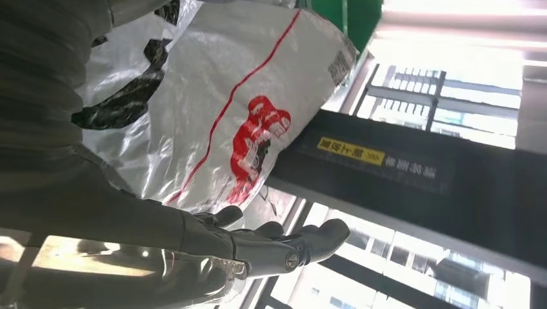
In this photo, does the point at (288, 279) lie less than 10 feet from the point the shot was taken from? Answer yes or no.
yes
